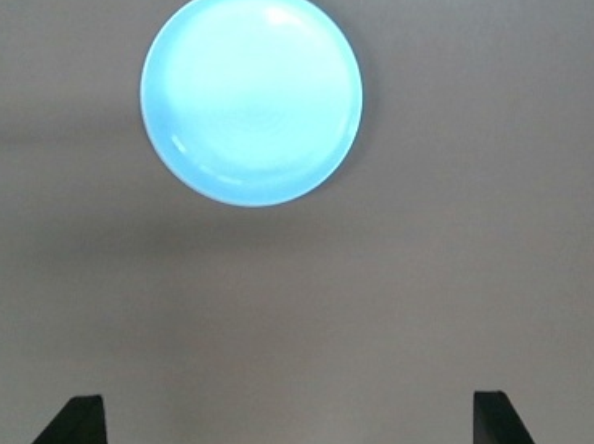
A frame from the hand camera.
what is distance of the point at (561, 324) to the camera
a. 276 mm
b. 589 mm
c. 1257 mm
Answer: b.
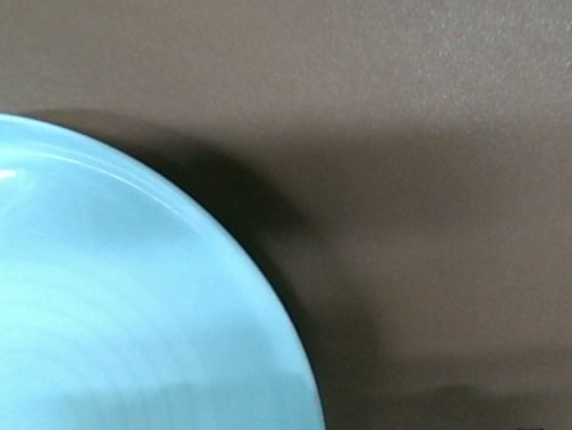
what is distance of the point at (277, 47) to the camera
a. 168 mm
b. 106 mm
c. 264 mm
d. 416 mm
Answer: a.
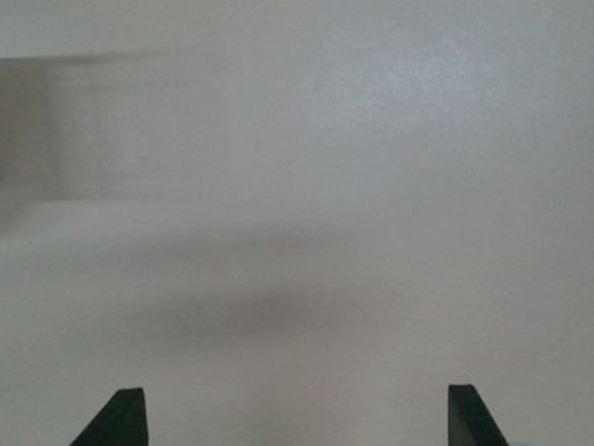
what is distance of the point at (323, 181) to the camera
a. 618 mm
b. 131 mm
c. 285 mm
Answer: a.
